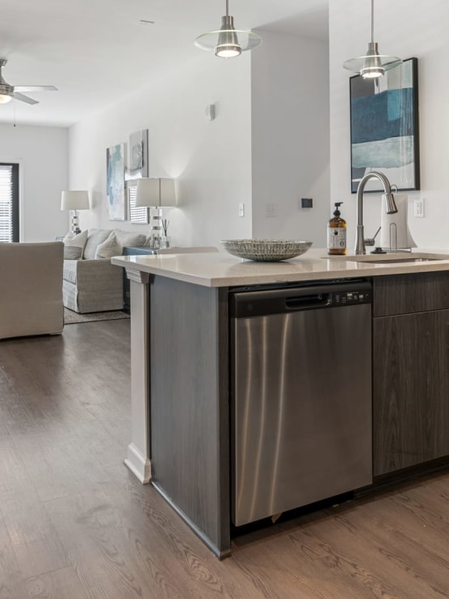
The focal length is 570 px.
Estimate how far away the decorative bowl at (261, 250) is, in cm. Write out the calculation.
Opposite edges: (222, 244), (311, 247)
Real size ≈ 36.0 cm
Size in pixels = √((311 - 222)² + (247 - 244)²) = 89 px
Distance = focal length × real size / size in pixels = 570 × 36.0 / 89 = 230.6 cm
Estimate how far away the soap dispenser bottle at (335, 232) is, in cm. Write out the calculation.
Opposite edges: (338, 202), (336, 255)
Real size ≈ 25.6 cm
Size in pixels = √((338 - 336)² + (255 - 202)²) = 53 px
Distance = focal length × real size / size in pixels = 570 × 25.6 / 53 = 275.3 cm
